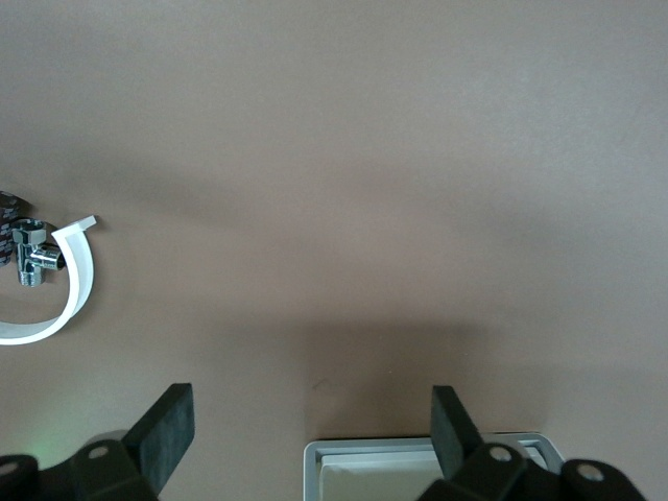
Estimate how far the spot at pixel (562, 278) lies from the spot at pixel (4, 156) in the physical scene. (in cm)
Roughly 50.7 centimeters.
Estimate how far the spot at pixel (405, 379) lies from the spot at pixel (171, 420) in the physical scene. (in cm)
Roughly 33.9 centimeters.
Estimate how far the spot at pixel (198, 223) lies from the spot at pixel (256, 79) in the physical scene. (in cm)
Roughly 13.1 centimeters.
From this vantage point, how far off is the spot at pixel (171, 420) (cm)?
I'd estimate 13.1 centimeters.
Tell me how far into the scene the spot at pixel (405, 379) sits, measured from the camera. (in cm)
It's about 43.4 centimeters away.
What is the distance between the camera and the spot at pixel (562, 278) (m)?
I'd estimate 0.395 meters.
